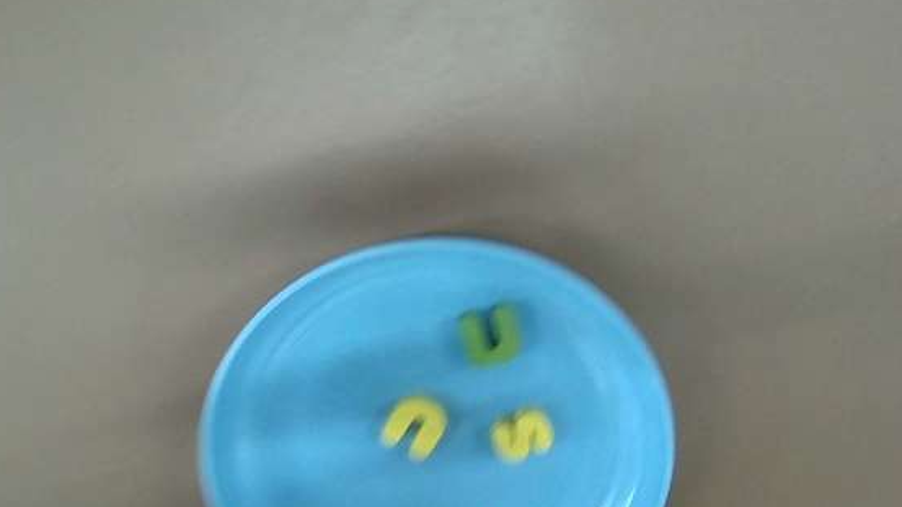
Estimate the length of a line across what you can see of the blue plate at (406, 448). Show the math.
Real span ≈ 19.6 cm
Edge pixels: (199, 448), (672, 448)
Span in pixels = 672 - 199 = 473 px
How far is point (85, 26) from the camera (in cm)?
23.7
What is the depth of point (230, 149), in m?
0.250
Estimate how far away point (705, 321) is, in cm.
26.9
